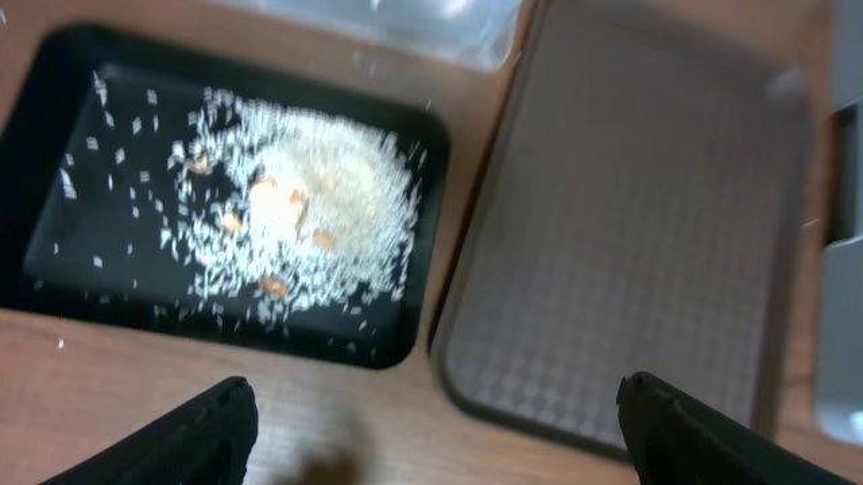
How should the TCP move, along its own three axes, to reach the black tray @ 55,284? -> left: 247 millimetres, then down: 77 millimetres, then forward: 171 millimetres
